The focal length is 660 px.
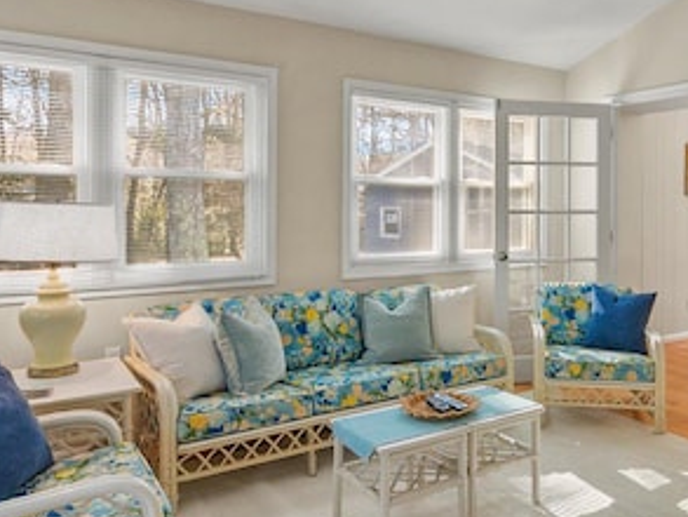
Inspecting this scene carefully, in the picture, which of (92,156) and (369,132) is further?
(369,132)

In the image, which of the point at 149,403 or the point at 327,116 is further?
the point at 327,116

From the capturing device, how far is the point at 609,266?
4.66 metres

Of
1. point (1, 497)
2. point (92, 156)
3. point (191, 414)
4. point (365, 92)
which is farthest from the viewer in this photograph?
point (365, 92)

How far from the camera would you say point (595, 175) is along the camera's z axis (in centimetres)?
467

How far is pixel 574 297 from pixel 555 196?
93 centimetres

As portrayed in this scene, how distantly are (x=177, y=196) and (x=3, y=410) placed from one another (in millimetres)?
1774

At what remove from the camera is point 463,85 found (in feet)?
15.3

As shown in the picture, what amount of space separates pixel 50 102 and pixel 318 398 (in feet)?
6.49

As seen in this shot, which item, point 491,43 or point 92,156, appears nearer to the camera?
point 92,156

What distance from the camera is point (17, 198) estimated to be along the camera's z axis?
341cm

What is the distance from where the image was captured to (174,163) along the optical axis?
3.79m

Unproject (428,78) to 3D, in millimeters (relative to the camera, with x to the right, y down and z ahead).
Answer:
(608, -1269, 4511)

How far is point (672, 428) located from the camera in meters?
3.66

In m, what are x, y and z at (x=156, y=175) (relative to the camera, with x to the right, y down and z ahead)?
(-0.99, -0.47, 3.72)

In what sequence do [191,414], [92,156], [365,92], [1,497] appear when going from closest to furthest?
[1,497] < [191,414] < [92,156] < [365,92]

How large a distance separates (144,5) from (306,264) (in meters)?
1.71

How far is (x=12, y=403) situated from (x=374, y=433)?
122 cm

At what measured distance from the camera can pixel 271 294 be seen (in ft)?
13.1

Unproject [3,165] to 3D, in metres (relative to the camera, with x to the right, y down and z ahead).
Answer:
(-1.59, -0.46, 3.36)

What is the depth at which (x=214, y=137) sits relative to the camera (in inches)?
153

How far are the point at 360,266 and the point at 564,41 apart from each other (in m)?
2.27

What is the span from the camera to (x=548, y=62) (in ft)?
16.3
